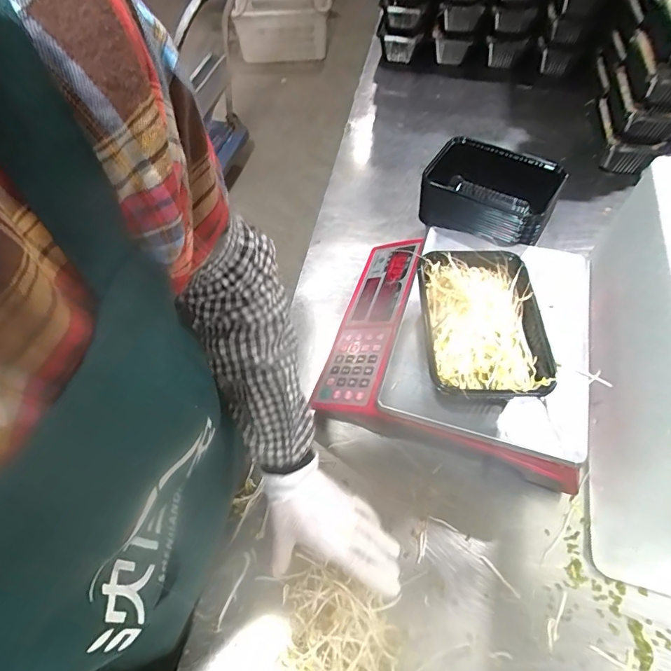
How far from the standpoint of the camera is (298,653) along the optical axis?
0.42m

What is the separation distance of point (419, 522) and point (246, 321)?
0.32m

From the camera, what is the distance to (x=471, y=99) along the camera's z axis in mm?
1029

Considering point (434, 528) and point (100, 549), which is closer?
point (100, 549)

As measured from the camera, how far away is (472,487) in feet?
1.72

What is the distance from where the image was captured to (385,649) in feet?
1.42

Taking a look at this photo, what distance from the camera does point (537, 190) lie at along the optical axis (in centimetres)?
64.6

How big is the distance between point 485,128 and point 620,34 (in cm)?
29.5

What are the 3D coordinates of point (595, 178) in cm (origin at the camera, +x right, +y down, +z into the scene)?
(52.4, -31.5, 86.1)

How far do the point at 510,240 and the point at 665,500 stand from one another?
364 millimetres

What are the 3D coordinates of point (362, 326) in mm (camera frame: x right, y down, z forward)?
(38, -13, 602)

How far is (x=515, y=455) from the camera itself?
1.493ft

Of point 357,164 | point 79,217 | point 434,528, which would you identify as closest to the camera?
point 79,217

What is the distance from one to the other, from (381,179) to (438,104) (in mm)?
301

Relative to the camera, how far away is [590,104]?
902 mm

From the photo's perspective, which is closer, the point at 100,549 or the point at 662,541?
the point at 100,549

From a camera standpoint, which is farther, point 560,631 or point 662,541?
point 560,631

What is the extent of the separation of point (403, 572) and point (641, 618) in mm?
252

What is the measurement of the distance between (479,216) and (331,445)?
38.1 centimetres

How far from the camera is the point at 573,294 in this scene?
55.3 centimetres

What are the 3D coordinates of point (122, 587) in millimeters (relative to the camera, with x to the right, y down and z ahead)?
(-122, 144, 245)

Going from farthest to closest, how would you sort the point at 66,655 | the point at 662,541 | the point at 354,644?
the point at 354,644
the point at 662,541
the point at 66,655

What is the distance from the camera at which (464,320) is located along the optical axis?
44.9 cm
